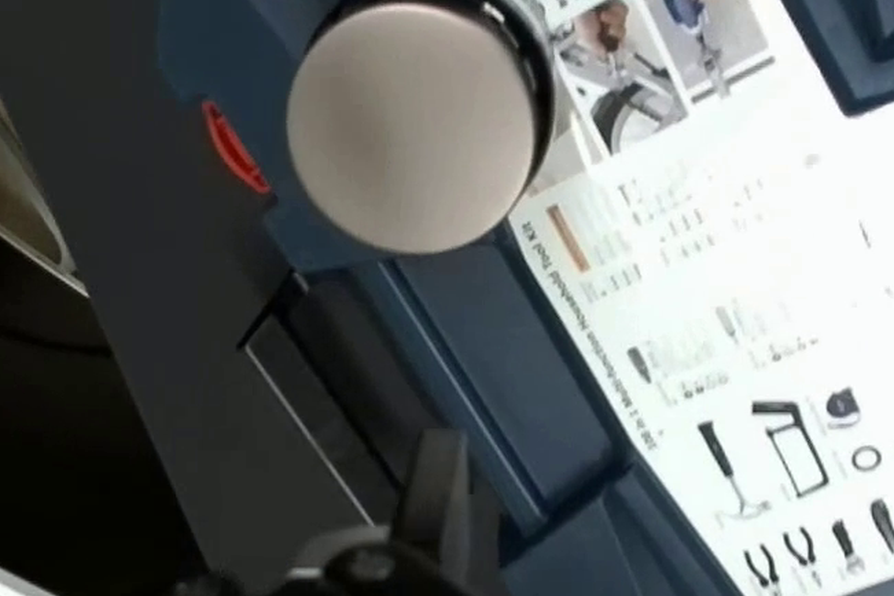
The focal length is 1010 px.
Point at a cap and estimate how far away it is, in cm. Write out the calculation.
Location: (411, 131)
Edge pixels: (319, 26), (533, 178)
Size in the image = sqrt((533 - 319)^2 + (178 - 26)^2) = 262 px
Real size ≈ 5.5 cm
Distance from the camera = focal length * real size / size in the image = 1010 * 5.5 / 262 = 21.2 cm
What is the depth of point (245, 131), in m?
0.343
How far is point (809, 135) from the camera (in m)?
0.329
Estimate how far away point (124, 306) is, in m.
0.470
